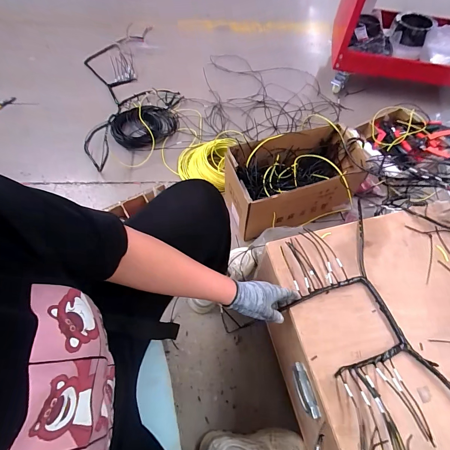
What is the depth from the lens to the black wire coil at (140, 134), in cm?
122.0
